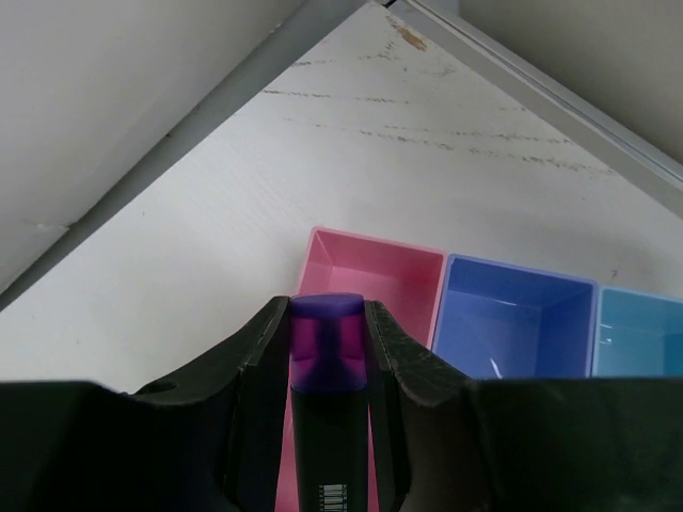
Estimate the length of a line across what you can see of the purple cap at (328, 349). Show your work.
Real size ≈ 3.2 cm
Edges: (328, 293), (328, 394)
Apparent size = 394 - 293 = 101 px
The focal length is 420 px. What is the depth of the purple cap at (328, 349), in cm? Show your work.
Distance = focal length * real size / apparent size = 420 * 3.2 / 101 = 13.3 cm
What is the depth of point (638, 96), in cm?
31.9
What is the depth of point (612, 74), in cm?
32.5
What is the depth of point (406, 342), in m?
0.099
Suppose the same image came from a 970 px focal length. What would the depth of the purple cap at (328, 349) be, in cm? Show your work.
Distance = focal length * real size / apparent size = 970 * 3.2 / 101 = 30.7 cm
